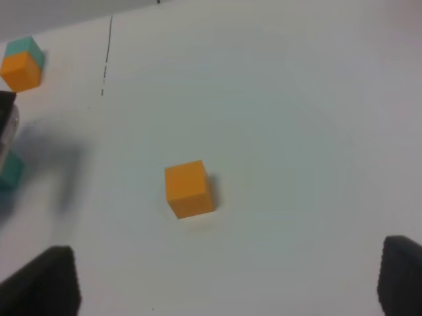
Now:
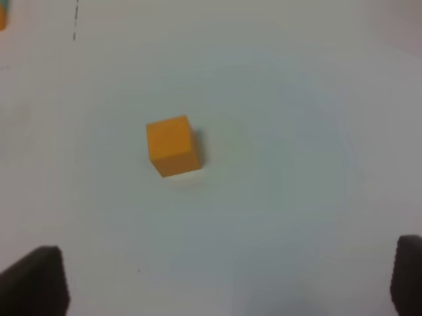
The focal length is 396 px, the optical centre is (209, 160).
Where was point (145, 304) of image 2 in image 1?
out of view
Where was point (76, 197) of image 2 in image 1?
[92, 239]
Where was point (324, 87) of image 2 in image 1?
[324, 140]
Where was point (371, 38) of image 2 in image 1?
[366, 98]
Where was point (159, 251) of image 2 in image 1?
[169, 291]
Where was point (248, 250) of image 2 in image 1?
[254, 290]
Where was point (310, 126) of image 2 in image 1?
[312, 175]
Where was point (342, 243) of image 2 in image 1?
[345, 285]
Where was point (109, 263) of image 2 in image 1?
[120, 303]
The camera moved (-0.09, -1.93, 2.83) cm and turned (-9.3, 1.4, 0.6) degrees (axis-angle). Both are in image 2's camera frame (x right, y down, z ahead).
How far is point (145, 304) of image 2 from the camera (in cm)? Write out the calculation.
In image 1: out of view, so can't triangulate
Depth ≈ 31.5 cm
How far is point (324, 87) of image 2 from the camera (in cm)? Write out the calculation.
In image 1: (324, 140)
Lens distortion: small
With the camera's turn undone = (324, 140) rotated by (9.3, -1.4, -0.6) degrees = (315, 74)
Parallax in y = 74 - 87 = -13 px
Pixels from centre = 74 - 160 = -86 px
Depth = (focal length · move down - pixels from centre · move ahead) / parallax = (396 · (-1.93) - (-86) · 2.83) / (-13) = (-764.28 - (-243.38)) / (-13) = -520.9 / (-13) = 40.1 cm
